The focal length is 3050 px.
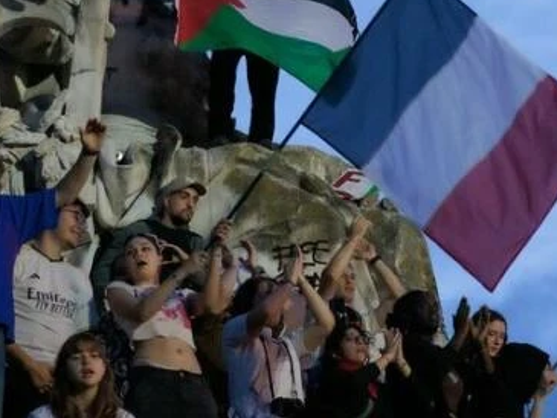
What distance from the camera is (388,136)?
854 inches

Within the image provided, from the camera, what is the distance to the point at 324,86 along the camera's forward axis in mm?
21624

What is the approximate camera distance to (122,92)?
80.3ft

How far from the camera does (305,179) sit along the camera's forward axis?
23.9 m

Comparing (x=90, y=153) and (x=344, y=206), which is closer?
(x=90, y=153)

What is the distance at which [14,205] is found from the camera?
1719cm

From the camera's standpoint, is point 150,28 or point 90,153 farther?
point 150,28

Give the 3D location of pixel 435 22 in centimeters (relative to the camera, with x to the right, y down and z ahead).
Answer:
(115, -137, 2230)

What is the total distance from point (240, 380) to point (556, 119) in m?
5.24

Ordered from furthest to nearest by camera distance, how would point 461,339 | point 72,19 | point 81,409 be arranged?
point 72,19, point 461,339, point 81,409

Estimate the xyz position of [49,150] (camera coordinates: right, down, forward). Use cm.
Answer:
(-165, -42, 2190)

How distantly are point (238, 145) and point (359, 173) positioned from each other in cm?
110

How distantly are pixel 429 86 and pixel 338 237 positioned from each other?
75.9 inches

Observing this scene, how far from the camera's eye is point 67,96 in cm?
2258

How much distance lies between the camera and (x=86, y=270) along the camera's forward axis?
2155 centimetres

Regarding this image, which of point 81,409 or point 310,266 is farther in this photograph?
point 310,266

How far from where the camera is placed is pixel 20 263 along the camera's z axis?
1756 centimetres

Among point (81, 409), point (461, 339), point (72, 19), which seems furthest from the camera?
point (72, 19)

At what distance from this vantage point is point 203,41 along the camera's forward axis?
74.1 feet

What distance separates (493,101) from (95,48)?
9.90 feet

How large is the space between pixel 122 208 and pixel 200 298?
14.3 feet

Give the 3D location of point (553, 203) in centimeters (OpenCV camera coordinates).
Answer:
(198, -4, 2208)

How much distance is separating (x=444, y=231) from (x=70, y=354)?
19.8 feet
